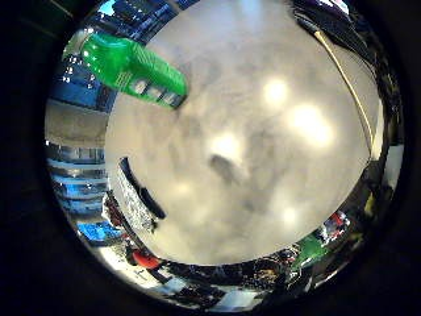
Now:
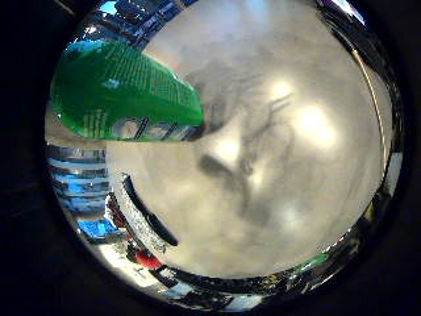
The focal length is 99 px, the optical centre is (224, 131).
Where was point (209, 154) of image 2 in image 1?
[190, 118]
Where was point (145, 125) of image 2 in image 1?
[149, 86]
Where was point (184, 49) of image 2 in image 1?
[177, 49]
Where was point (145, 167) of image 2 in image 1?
[141, 144]
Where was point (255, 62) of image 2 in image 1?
[225, 54]
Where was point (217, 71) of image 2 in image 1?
[199, 63]
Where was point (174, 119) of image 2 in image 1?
[166, 86]
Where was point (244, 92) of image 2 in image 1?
[215, 74]
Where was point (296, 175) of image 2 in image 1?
[255, 126]
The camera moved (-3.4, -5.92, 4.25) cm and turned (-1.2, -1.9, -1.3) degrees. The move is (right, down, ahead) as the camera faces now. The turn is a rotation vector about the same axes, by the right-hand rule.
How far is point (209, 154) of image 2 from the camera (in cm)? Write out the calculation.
In image 1: (190, 118)
Lens distortion: small
Without the rotation = (190, 118) rotated by (1.2, 1.9, 1.3) degrees = (194, 115)
Shift in y = 115 − 154 = -39 px
Pixels from centre = 115 − 131 = -16 px
Depth = (focal length × move down − pixels from centre × move ahead) / shift = (99 × (-5.92) − (-16) × 4.25) / (-39) = (-586.08 − (-68)) / (-39) = -518.08 / (-39) = 13.3 cm
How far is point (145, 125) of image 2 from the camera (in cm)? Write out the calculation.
In image 1: (149, 86)
Lens distortion: too large to triangulate
Depth by eye ≈ 6.3 cm
